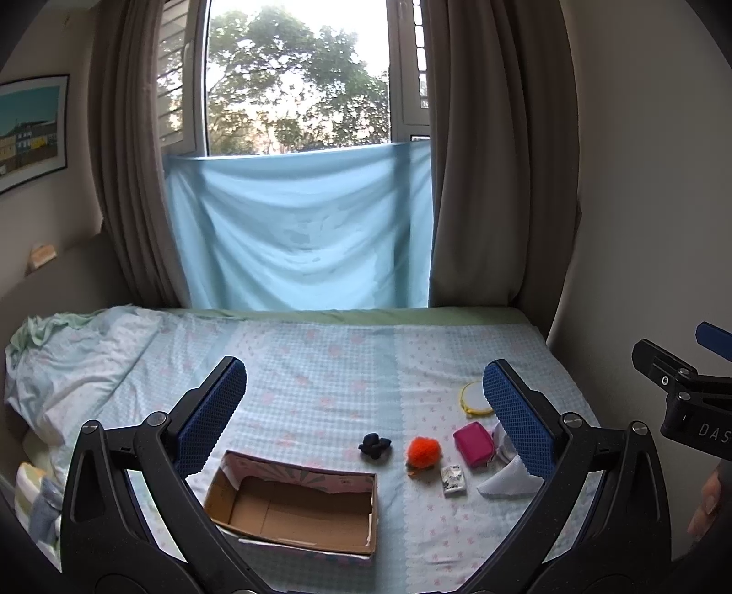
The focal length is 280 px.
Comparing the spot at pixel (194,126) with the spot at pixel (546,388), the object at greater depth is the spot at pixel (194,126).
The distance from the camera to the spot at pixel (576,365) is 82.7 cm.
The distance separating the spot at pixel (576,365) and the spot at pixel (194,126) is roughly 193.1 cm.
